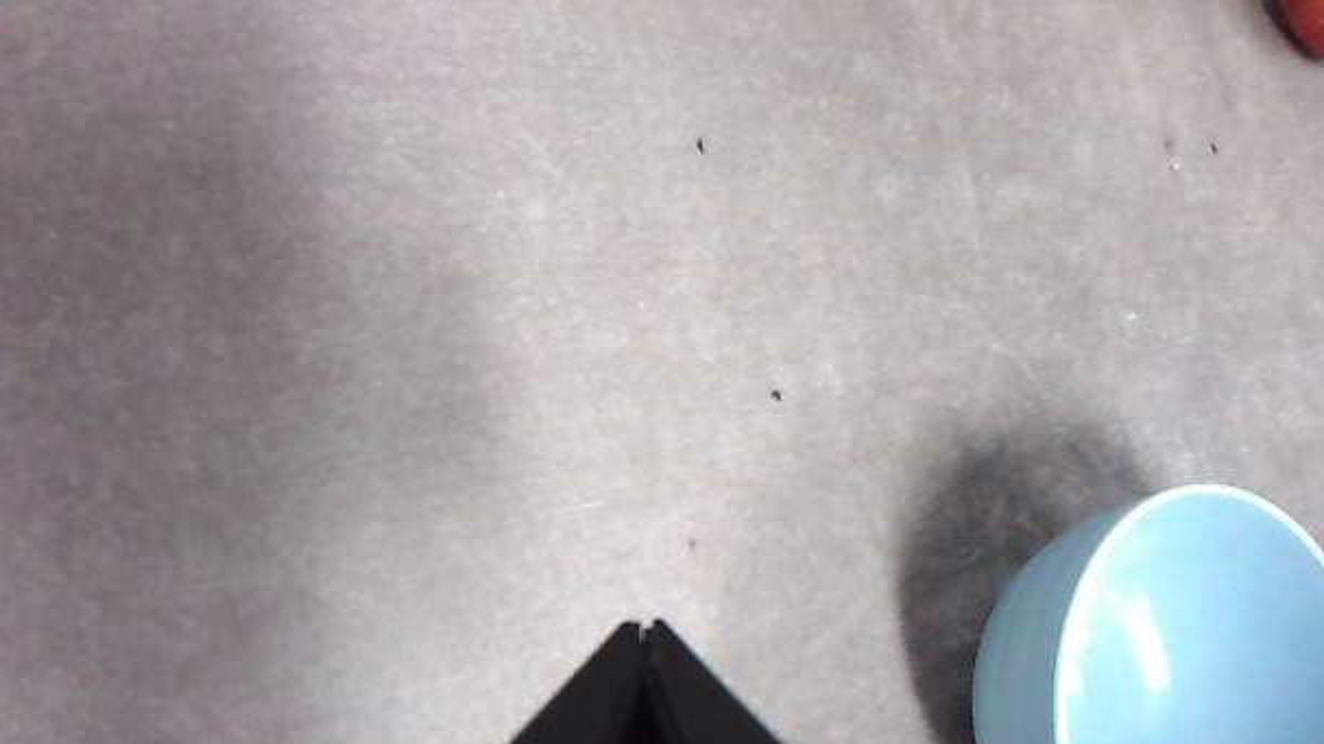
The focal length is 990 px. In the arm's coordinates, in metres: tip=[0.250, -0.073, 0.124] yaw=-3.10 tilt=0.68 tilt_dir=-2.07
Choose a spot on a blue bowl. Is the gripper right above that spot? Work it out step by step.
Blue bowl: at (1174, 692)
Going straight down, the gripper lands at: (458, 680)
Error right in the image ≈ 0.230 m
Error up in the image ≈ -0.008 m
Image right, in the arm's axes = (cos(yaw), sin(yaw)) = (cos(-3.10), sin(-3.10)) = (-0.999, -0.042)
Image up, in the arm's axes = (-sin(yaw), cos(yaw)) = (0.042, -0.999)
Move = error right * image right + error up * image up = 0.230 * (-0.999, -0.042) + (-0.008) * (0.042, -0.999) = (-0.230, -0.002) m
New position = tip + move = (0.250, -0.073) + (-0.230, -0.002) = (0.020, -0.075) m
Distance to move = sqrt((-0.230)^2 + (-0.002)^2) = 0.230 m
Lined up (within 0.02 m)? 0.230 >= 0.02, so no
